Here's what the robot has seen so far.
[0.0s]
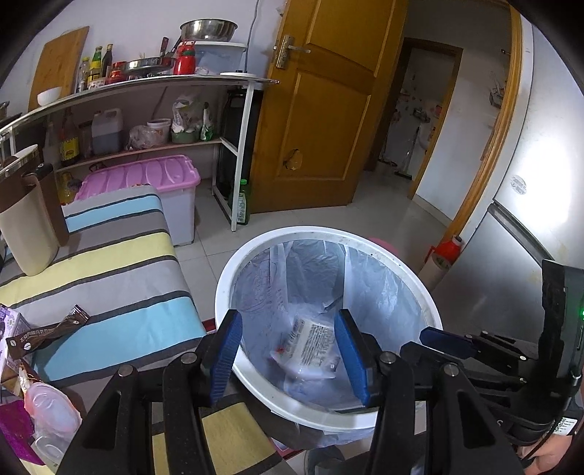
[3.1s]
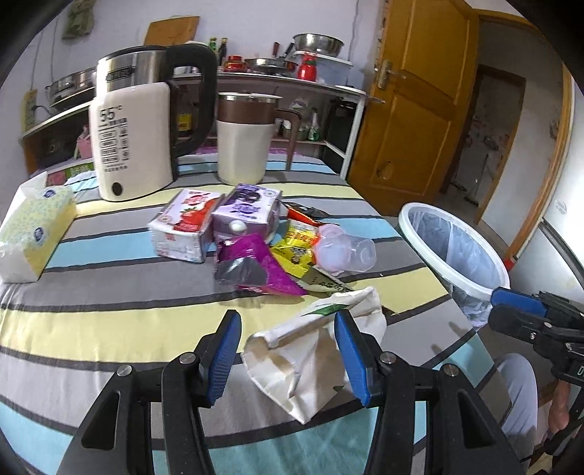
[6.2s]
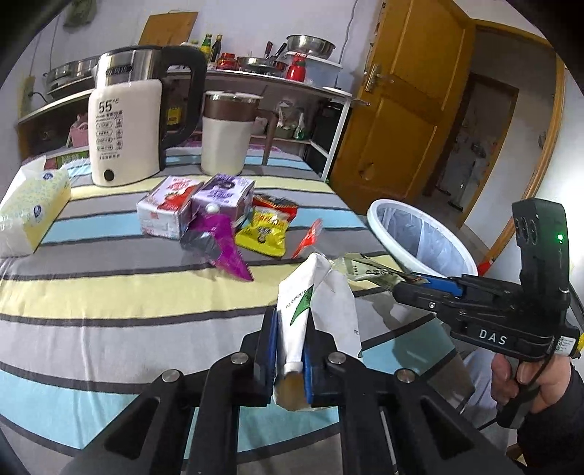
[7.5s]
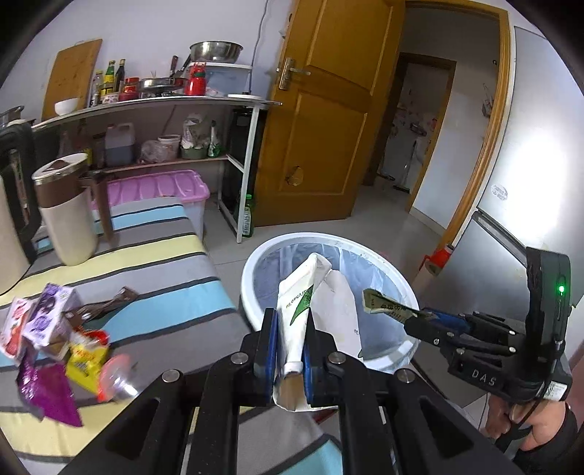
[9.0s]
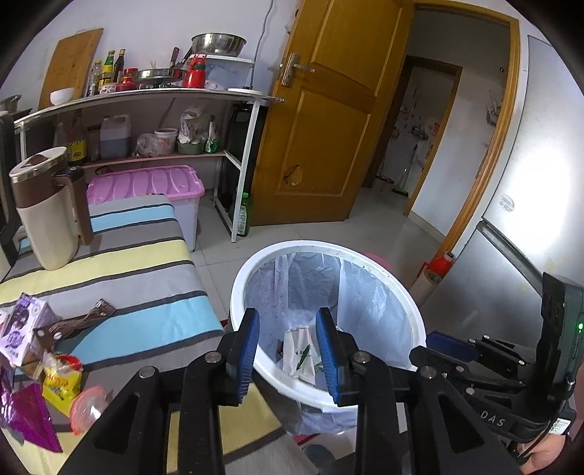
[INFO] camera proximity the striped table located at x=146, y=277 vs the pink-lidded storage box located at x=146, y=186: the striped table
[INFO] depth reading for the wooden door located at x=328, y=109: 40 inches
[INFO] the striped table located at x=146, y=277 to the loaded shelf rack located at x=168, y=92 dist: 29 inches
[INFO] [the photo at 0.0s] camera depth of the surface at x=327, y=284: 13 inches
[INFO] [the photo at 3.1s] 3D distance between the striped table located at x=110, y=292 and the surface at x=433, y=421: 9 inches
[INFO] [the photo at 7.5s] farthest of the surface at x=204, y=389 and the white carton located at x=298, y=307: the white carton located at x=298, y=307
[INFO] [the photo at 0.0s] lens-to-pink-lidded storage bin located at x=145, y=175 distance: 29 inches
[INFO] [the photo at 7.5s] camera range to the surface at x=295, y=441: 5 inches
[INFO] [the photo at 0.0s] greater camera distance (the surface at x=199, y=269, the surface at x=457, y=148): the surface at x=457, y=148
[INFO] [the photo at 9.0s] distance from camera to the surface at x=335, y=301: 15 inches
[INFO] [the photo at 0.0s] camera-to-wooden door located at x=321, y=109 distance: 39 inches
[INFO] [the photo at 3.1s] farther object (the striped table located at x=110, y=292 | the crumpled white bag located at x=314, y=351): the striped table
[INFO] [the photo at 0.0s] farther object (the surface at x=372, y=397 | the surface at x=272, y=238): the surface at x=272, y=238
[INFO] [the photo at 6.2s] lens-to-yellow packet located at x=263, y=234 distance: 9 inches
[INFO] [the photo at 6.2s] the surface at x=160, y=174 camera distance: 12 inches
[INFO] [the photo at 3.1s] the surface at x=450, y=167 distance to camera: 88 inches
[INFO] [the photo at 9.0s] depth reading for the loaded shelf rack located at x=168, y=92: 21 inches
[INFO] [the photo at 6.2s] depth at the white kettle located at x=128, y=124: 8 inches
